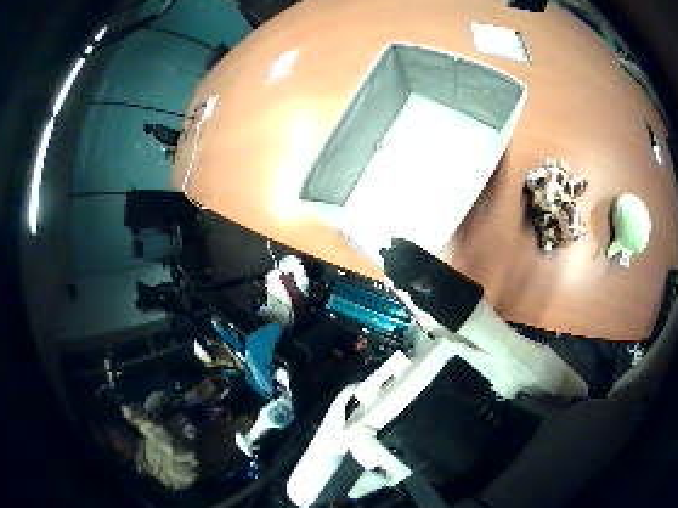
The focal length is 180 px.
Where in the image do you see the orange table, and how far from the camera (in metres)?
[331,86], 0.406 metres

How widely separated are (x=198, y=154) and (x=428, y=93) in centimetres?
141.5

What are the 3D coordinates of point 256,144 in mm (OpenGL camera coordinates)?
(-327, 414, -600)

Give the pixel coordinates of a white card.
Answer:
[499, 40]

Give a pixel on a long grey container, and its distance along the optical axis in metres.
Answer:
(414,149), 0.327 metres

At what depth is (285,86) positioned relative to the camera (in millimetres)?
497

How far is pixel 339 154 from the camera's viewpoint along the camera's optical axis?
0.302m

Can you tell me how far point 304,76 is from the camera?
44.9 cm

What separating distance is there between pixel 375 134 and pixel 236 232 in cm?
236.2

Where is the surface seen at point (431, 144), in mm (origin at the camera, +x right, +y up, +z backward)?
(188, 225, -307)

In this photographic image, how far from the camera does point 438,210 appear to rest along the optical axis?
32.3 cm

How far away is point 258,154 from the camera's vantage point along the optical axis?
595 mm

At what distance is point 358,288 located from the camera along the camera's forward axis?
19.44 inches

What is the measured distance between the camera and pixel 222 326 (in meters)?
0.603

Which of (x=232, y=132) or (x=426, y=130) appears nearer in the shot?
(x=426, y=130)

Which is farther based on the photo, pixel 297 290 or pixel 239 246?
pixel 239 246

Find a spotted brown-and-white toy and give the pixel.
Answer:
(555, 202)

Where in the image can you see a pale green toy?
[630, 227]

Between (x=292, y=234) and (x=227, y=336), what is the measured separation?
0.500 m

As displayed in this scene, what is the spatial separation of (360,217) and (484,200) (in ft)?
0.876

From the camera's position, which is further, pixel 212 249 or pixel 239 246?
pixel 212 249

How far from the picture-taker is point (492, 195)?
267 millimetres
